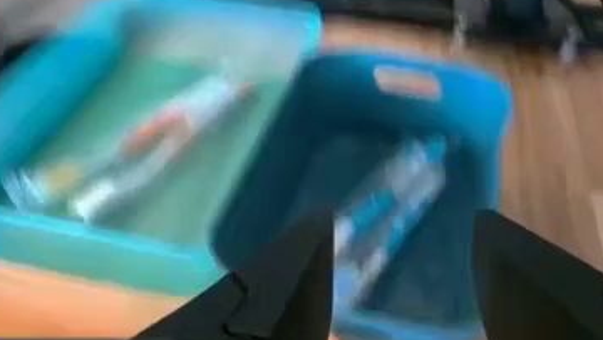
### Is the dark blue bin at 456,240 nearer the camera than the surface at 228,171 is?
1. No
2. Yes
2

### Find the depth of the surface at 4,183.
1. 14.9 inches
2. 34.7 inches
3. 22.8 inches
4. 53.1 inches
1

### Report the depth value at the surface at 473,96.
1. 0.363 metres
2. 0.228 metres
1

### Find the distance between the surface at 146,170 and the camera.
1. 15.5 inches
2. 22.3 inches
1

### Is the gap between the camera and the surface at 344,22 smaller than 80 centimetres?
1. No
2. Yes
2

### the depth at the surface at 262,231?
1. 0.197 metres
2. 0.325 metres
2

